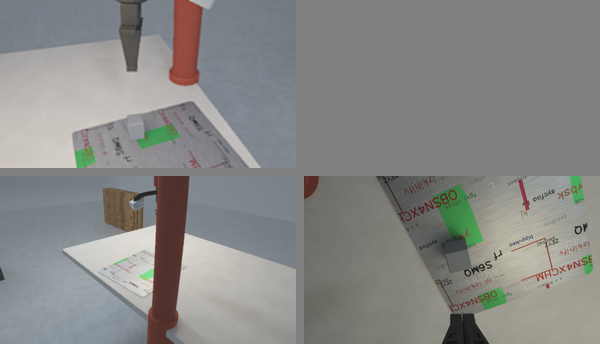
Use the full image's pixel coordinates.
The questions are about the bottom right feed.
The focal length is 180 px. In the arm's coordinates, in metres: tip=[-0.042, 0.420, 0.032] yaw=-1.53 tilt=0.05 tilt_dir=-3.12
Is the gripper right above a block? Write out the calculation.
Block: at (457, 255)
Going straight down, the gripper lands at: (456, 261)
Error right in the picture ≈ 0.001 m
Error up in the picture ≈ 0.008 m
Picture right, in the arm's axes = (cos(yaw), sin(yaw)) = (cos(-1.53), sin(-1.53)) = (0.041, -0.999)
Picture up, in the arm's axes = (-sin(yaw), cos(yaw)) = (0.999, 0.041)
Move = error right · picture right + error up · picture up = 0.001 · (0.041, -0.999) + 0.008 · (0.999, 0.041) = (0.008, -0.001) m
Target = tip + move = (-0.042, 0.420) + (0.008, -0.001) = (-0.034, 0.419) m
Distance to move = √(0.008² + (-0.001)²) = 0.008 m
Lined up (within 0.02 m)? 0.008 < 0.02, so yes
